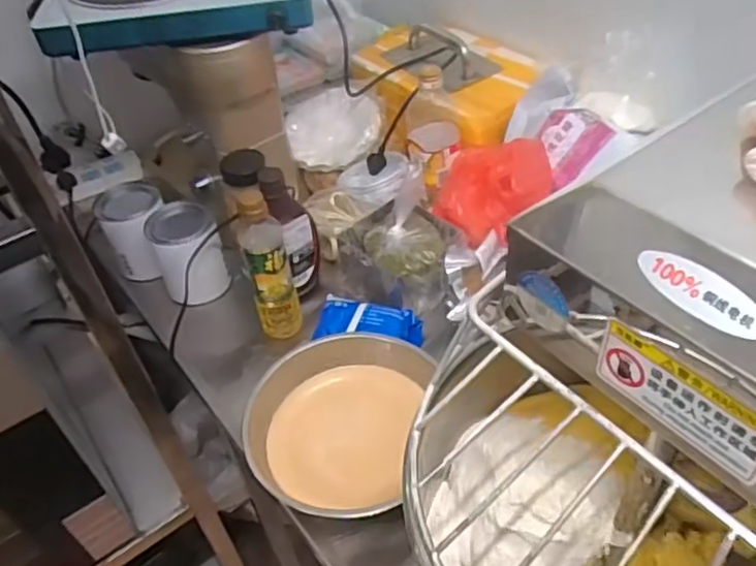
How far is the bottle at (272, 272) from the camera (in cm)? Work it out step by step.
Edges: (248, 189), (285, 339)
Actual size ≈ 20.6 cm
Size in pixels = √((285 − 248)² + (339 − 189)²) = 154 px
Focal length ≈ 650 px
Depth = focal length × actual size / size in pixels = 650 × 20.6 / 154 = 86.9 cm
